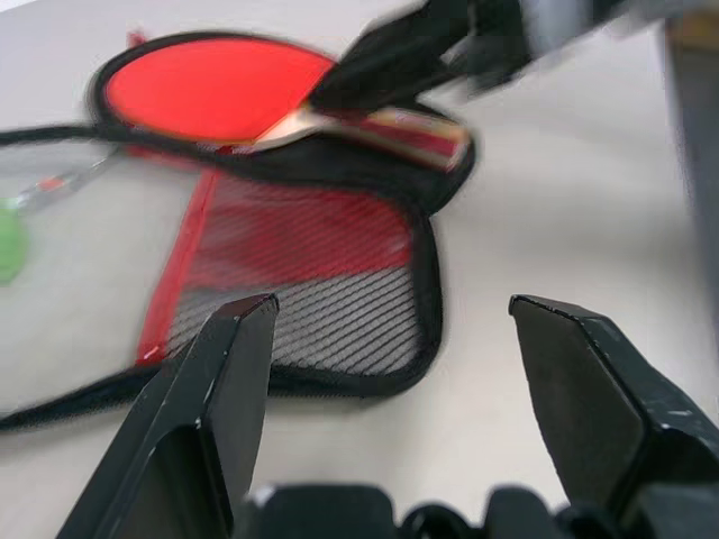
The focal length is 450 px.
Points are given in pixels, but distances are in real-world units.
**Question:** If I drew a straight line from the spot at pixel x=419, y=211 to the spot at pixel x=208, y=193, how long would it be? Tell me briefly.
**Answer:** About 11.0 cm.

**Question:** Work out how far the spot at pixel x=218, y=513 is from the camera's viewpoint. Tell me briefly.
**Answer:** Roughly 6.4 cm from the viewpoint.

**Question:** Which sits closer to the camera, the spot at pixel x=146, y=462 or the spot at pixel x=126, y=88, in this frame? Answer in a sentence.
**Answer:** That's the spot at pixel x=146, y=462.

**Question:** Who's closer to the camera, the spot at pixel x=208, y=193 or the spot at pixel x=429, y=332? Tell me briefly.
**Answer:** Should be the spot at pixel x=429, y=332.

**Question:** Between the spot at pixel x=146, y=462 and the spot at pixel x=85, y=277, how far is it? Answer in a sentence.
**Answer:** They're about 18.2 cm apart.

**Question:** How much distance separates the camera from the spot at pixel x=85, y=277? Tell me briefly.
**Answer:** 20.5 cm or so.

